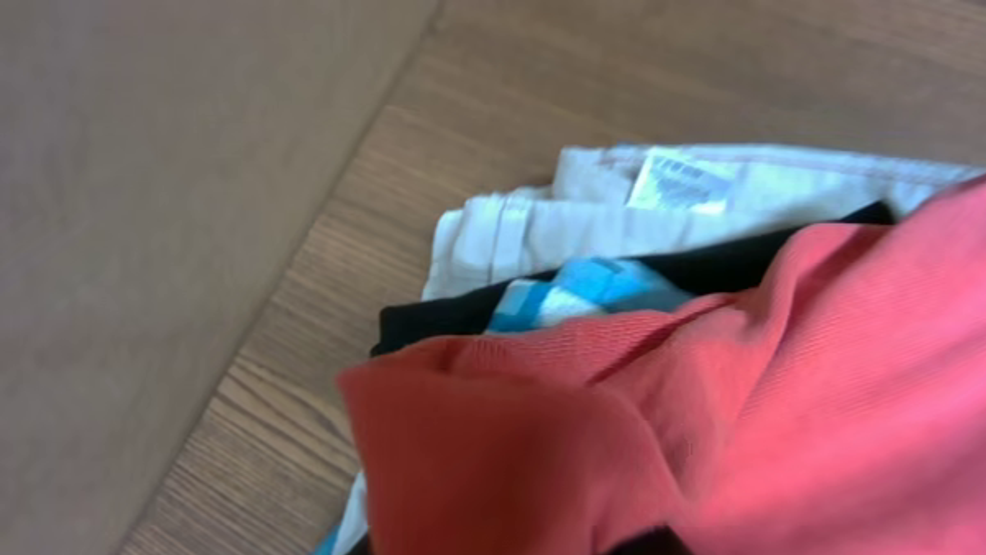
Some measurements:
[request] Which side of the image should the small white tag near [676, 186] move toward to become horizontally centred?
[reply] left
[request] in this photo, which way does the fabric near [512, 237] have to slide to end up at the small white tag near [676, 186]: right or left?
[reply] right
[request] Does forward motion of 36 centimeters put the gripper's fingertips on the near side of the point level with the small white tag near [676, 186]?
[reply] no
